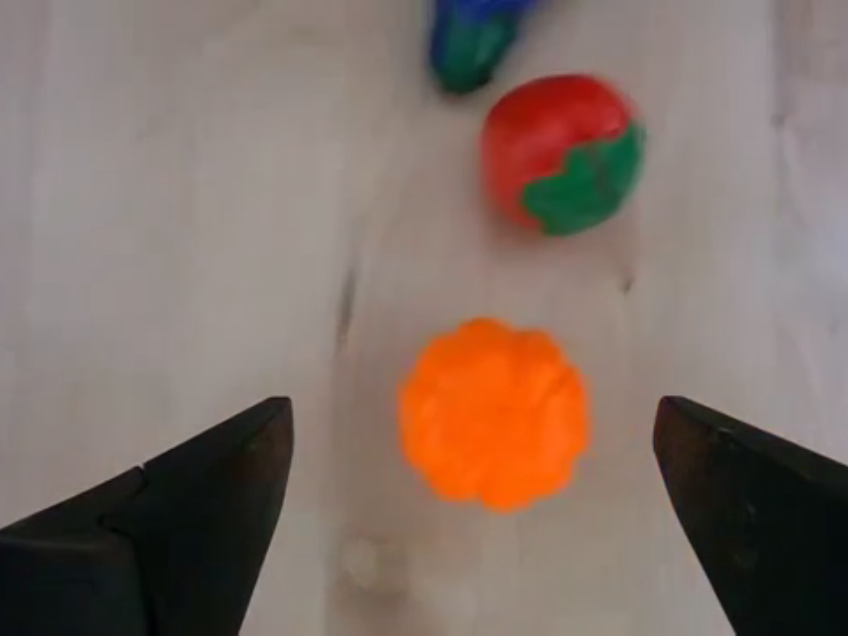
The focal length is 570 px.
1. Determine whether the orange is narrower than 2.7 inches.
yes
2. From this vantage point, how far off is the orange in inches? A rough figure will do. Don't use digits.
six inches
